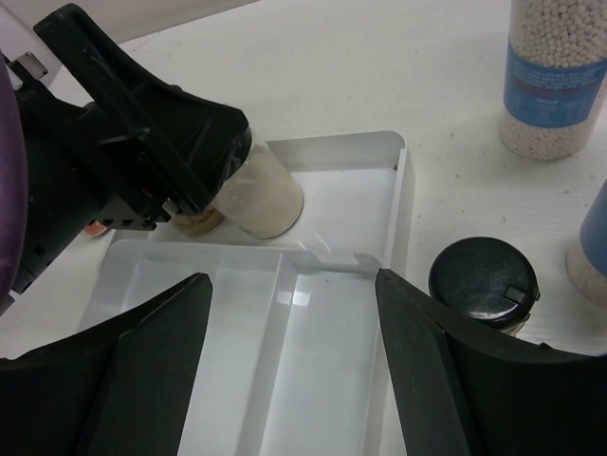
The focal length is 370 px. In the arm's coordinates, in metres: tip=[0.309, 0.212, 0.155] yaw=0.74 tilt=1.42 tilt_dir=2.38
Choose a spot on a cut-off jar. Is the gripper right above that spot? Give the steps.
Cut-off jar: pixel (593, 237)
Spot straight below the gripper: (374, 349)
Gap right in the image ≈ 0.129 m
Gap up in the image ≈ 0.031 m
Image right, in the arm's axes = (cos(yaw), sin(yaw)) = (cos(0.74), sin(0.74)) = (0.738, 0.674)
Image up, in the arm's axes = (-sin(yaw), cos(yaw)) = (-0.674, 0.738)
Move = gap right × image right + gap up × image up = 0.129 × (0.738, 0.674) + 0.031 × (-0.674, 0.738) = (0.074, 0.110) m
Target = tip + move = (0.309, 0.212) + (0.074, 0.110) = (0.383, 0.322) m
Distance to move = √(0.074² + 0.110²) = 0.133 m
Lined up (within 0.02 m)? 0.133 ≥ 0.02, so no
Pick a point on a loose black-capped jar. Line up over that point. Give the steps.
Loose black-capped jar: pixel (484, 280)
Spot straight below the gripper: (374, 349)
Gap right in the image ≈ 0.070 m
Gap up in the image ≈ 0.000 m
Image right, in the arm's axes = (cos(yaw), sin(yaw)) = (cos(0.74), sin(0.74)) = (0.738, 0.674)
Image up, in the arm's axes = (-sin(yaw), cos(yaw)) = (-0.674, 0.738)
Move = gap right × image right + gap up × image up = 0.070 × (0.738, 0.674) + 0.000 × (-0.674, 0.738) = (0.052, 0.047) m
Target = tip + move = (0.309, 0.212) + (0.052, 0.047) = (0.361, 0.259) m
Distance to move = √(0.052² + 0.047²) = 0.070 m
Lined up already (within 0.02 m)? 0.070 ≥ 0.02, so no
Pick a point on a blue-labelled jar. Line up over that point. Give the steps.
Blue-labelled jar: pixel (555, 85)
Spot straight below the gripper: (374, 349)
Gap right in the image ≈ 0.135 m
Gap up in the image ≈ 0.117 m
Image right, in the arm's axes = (cos(yaw), sin(yaw)) = (cos(0.74), sin(0.74)) = (0.738, 0.674)
Image up, in the arm's axes = (-sin(yaw), cos(yaw)) = (-0.674, 0.738)
Move = gap right × image right + gap up × image up = 0.135 × (0.738, 0.674) + 0.117 × (-0.674, 0.738) = (0.021, 0.177) m
Target = tip + move = (0.309, 0.212) + (0.021, 0.177) = (0.330, 0.389) m
Distance to move = √(0.021² + 0.177²) = 0.178 m
Lined up already (within 0.02 m)? 0.178 ≥ 0.02, so no
